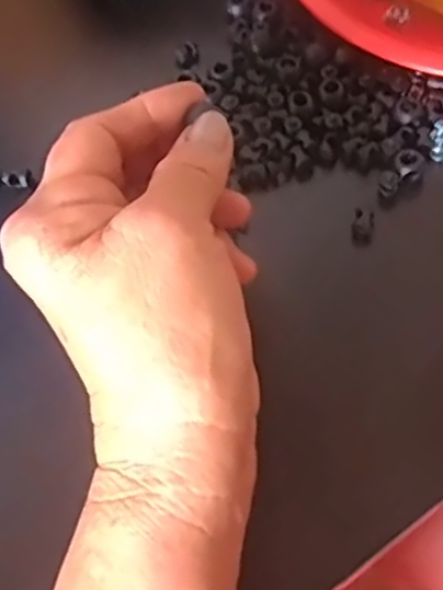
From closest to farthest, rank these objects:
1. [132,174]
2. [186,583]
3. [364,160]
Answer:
[186,583] → [132,174] → [364,160]

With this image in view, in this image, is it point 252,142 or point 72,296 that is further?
point 252,142

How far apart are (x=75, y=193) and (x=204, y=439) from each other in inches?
3.32

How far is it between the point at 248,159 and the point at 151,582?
198 mm

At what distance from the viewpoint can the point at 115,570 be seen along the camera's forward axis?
0.696 ft

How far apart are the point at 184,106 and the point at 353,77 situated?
11.9 centimetres

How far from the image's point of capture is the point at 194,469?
0.215 metres

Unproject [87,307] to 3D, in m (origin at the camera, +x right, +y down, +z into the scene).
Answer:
(-0.038, 0.003, 0.222)

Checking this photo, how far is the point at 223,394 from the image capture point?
21.9 centimetres

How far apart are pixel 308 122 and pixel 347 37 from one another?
0.047 meters

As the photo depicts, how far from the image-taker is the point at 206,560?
21.9 centimetres

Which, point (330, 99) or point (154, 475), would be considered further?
point (330, 99)

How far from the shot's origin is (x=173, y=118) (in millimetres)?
272

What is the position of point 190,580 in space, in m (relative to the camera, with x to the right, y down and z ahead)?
(-0.008, 0.077, 0.215)

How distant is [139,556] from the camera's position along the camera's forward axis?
0.211 m

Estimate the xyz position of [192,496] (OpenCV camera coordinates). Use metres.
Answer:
(-0.007, 0.055, 0.216)

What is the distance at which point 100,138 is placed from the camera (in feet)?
0.831

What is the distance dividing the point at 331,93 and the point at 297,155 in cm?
3.8

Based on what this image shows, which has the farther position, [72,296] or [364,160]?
[364,160]

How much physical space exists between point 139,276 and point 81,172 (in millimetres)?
47

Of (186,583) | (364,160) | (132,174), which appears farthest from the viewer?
(364,160)

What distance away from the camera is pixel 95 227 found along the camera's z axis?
0.752 ft

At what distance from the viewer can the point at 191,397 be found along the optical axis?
0.705ft
